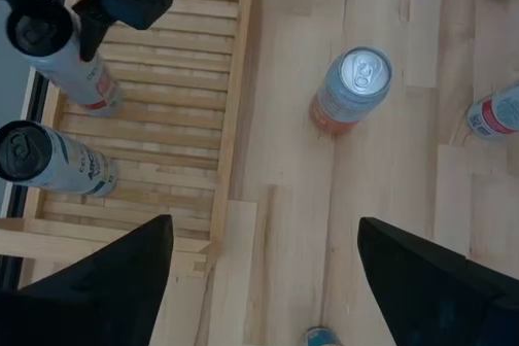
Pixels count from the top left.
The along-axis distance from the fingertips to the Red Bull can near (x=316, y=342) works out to 0.19 meters.
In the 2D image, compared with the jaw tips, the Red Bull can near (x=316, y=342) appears lower.
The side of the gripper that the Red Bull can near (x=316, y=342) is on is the right.
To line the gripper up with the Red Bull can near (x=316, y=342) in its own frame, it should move 0.07 meters to the right and 0.24 meters down.
